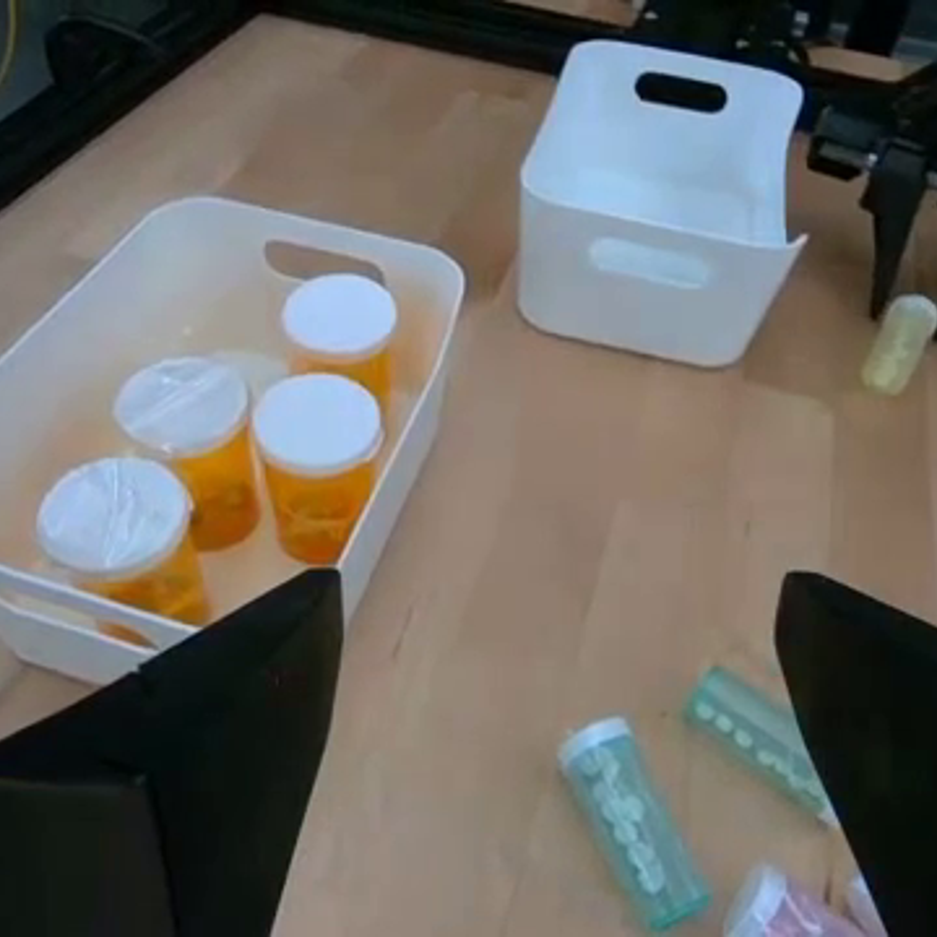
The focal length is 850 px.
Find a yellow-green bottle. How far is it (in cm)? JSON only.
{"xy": [909, 324], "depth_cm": 44.0}
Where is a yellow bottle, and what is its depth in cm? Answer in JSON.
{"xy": [113, 524], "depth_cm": 26.5}
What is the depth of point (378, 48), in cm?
68.9
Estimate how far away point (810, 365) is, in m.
0.463
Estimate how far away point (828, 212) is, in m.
0.575
